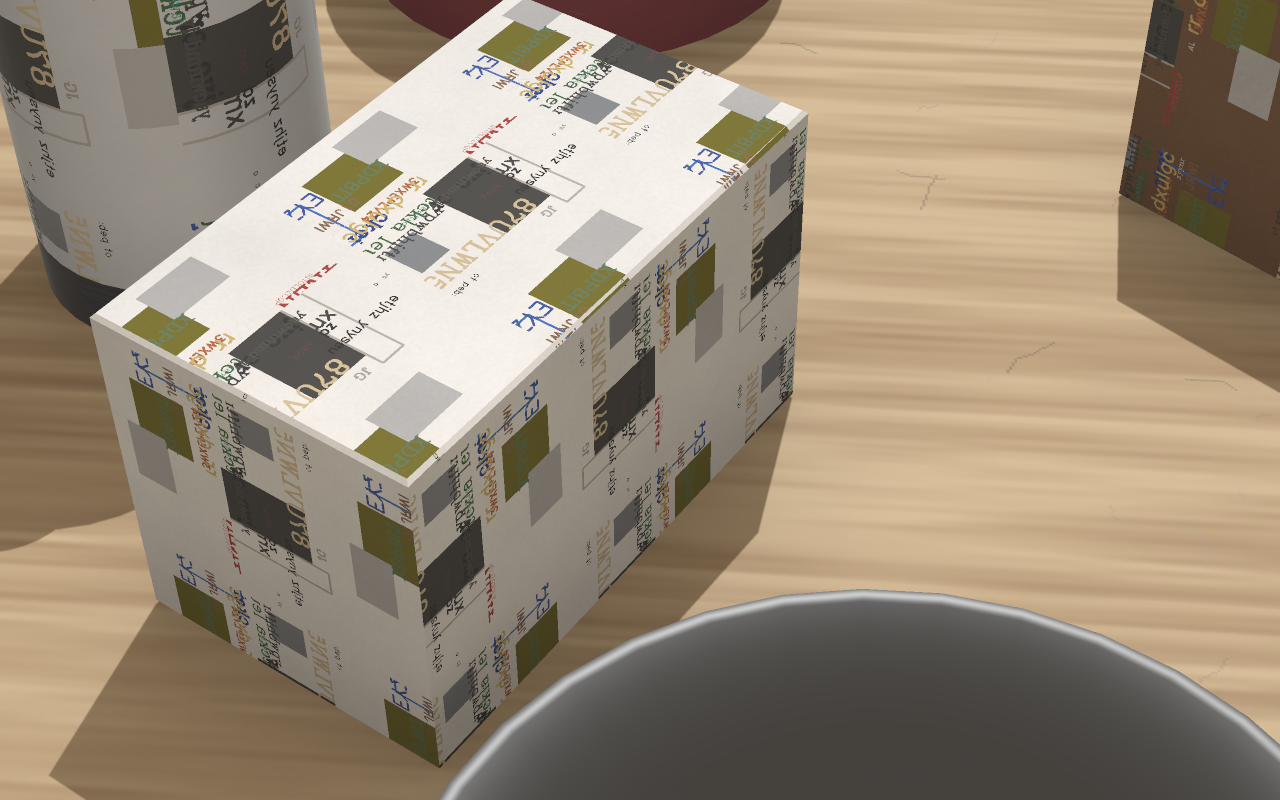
* **camera proximity point (139, 521) vs point (412, 505):** point (412, 505)
* **distance from camera to the box near (460, 364):** 0.37m
* **point (218, 124) depth:** 0.45m
* **sensor-to-point (503, 779) distance:** 0.38m
* **range to point (753, 788):** 0.39m
* **true distance the box near (460, 364) to point (218, 124):** 0.11m
